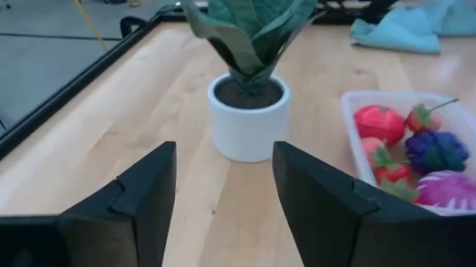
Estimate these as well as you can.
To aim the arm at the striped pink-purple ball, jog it 199 millimetres to the right and 95 millimetres down.
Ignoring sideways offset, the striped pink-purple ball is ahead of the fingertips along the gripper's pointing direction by 112 millimetres.
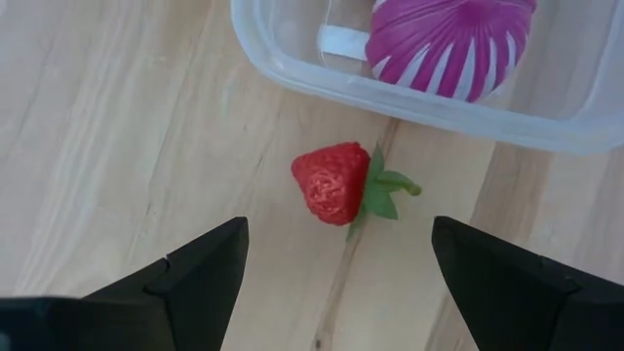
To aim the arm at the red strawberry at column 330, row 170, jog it 5 millimetres to the left and 19 millimetres up.
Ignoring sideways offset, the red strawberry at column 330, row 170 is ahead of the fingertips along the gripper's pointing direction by 12 millimetres.
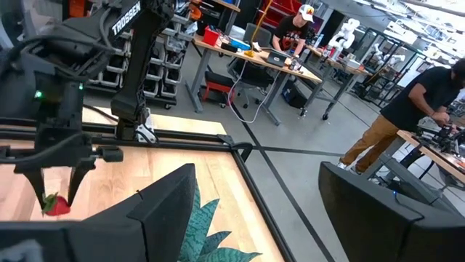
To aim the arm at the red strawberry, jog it 294 millimetres to the left and 189 millimetres down.
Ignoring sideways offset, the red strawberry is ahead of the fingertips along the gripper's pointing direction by 212 millimetres.
